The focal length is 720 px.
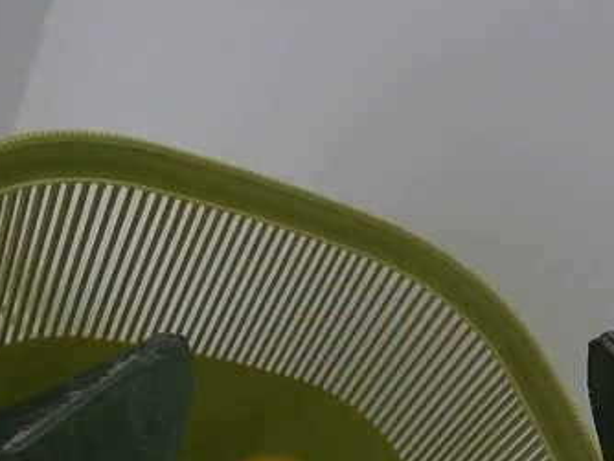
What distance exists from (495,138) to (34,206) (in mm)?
239

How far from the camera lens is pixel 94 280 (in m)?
0.311

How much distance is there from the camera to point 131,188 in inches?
11.78

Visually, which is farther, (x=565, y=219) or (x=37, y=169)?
(x=565, y=219)

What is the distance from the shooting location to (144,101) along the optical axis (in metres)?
0.532

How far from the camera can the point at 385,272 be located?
33.9 cm

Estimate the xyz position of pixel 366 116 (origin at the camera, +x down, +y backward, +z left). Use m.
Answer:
(-0.068, -0.436, -0.037)

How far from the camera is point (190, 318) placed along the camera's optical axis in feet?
1.110

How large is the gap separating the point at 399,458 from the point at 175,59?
1.003 ft

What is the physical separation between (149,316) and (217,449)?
8.7cm

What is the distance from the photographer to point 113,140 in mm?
286

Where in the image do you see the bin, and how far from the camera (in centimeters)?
[375, 232], 33.3 centimeters

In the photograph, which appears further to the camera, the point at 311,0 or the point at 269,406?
the point at 311,0

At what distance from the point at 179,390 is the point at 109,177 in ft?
0.518

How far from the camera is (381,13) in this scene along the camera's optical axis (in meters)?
0.416

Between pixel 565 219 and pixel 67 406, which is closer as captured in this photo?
pixel 67 406

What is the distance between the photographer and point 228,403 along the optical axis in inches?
14.27

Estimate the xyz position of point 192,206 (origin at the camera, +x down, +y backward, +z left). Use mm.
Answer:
(-10, -314, 47)
